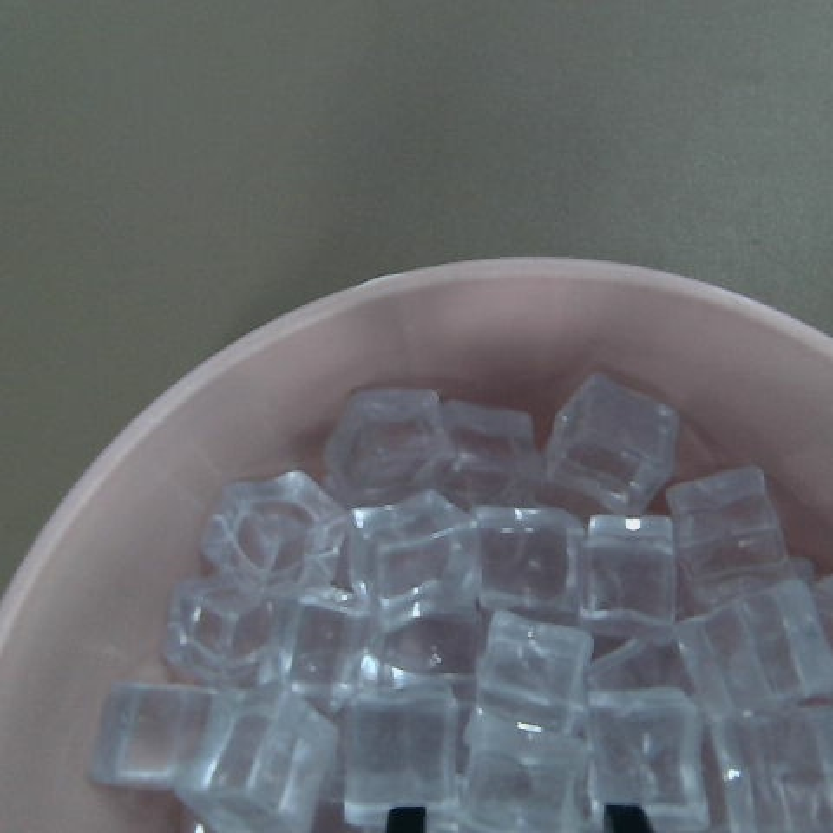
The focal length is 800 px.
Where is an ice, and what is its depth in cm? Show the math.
Location: (153, 724)
Opposite edges: (101, 725), (196, 745)
Apparent span = sqrt((196 - 101)^2 + (745 - 725)^2) = 97 px
Real span: about 2.1 cm
Depth = focal length * real span / apparent span = 800 * 2.1 / 97 = 17.3 cm
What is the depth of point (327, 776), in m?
0.164
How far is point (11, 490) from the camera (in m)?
0.246
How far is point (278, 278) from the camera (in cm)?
25.7
